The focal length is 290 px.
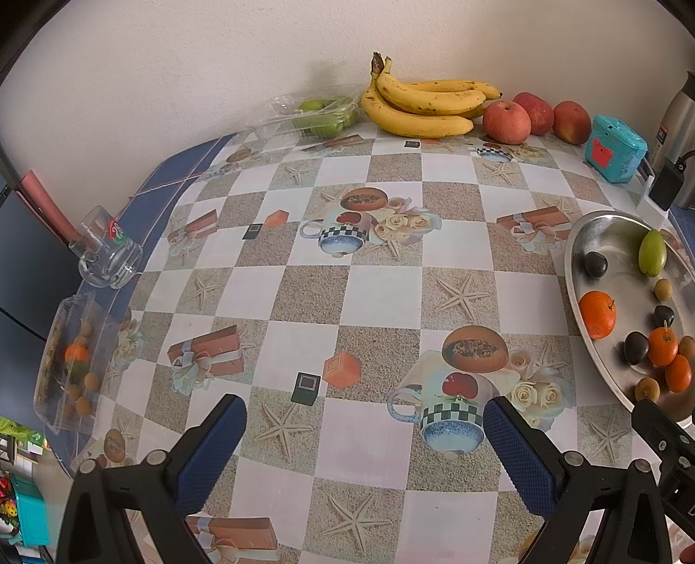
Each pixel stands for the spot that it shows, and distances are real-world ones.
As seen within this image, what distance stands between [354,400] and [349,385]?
0.039 feet

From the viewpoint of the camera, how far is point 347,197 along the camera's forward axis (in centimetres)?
32.3

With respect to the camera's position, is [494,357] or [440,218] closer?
[494,357]

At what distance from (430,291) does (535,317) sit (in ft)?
0.314

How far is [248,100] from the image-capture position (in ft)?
1.594

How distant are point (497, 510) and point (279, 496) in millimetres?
159

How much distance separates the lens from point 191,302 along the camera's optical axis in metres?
0.288

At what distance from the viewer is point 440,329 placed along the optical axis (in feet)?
0.707

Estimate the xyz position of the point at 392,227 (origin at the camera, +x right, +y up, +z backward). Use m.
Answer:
(0.045, 0.056, -0.283)

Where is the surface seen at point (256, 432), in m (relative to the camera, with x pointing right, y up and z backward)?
(-0.074, -0.117, -0.196)

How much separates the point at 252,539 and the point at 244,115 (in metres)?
0.684

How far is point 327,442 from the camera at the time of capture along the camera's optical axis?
183 millimetres

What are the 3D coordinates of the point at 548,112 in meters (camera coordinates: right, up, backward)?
(0.310, 0.283, -0.313)

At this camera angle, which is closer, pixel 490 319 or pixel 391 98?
pixel 490 319

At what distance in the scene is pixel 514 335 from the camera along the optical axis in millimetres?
198

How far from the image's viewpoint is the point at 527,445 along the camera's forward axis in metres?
0.063

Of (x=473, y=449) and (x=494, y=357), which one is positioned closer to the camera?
(x=473, y=449)

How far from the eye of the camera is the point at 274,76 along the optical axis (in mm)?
443

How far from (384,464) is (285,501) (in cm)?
8.2

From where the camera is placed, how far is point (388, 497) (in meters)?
0.153

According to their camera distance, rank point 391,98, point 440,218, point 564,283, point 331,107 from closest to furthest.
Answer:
point 564,283, point 440,218, point 391,98, point 331,107

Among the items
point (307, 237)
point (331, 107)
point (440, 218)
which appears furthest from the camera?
point (331, 107)

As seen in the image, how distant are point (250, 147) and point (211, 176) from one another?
92 millimetres
